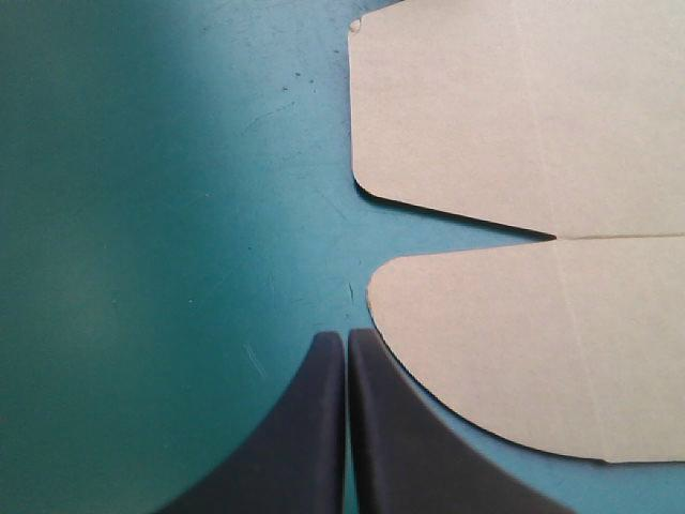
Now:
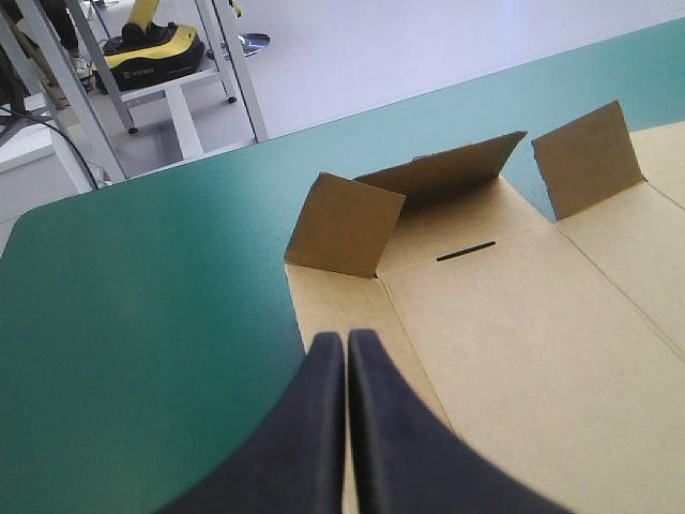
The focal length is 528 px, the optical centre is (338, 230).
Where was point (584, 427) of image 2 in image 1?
[564, 155]
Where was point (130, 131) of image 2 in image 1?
out of view
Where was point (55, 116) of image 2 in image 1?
out of view
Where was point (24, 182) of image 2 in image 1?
out of view
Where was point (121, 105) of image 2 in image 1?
out of view
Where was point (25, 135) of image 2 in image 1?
out of view
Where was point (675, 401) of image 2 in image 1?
[682, 127]
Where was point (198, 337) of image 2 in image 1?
[71, 40]
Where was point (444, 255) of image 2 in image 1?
out of view
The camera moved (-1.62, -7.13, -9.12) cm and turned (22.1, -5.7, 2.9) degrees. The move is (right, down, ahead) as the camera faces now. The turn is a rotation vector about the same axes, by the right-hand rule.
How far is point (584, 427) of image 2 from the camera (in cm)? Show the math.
Match in image 1: (564, 155)
Lens distortion: small
With the camera's turn undone = (564, 155) rotated by (-22.1, 5.7, -2.9) degrees = (635, 350)
Shift in y = 350 - 427 = -77 px
Pixels from centre = 350 - 230 = 120 px
Depth = (focal length × move down - pixels from centre × move ahead) / shift = (528 × (-7.13) - 120 × (-9.12)) / (-77) = (-3764.64 - (-1094.4)) / (-77) = -2670.24 / (-77) = 34.7 cm
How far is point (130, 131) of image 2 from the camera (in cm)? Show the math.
Match in image 1: out of view, so can't triangulate
Estimated depth ≈ 263.1 cm
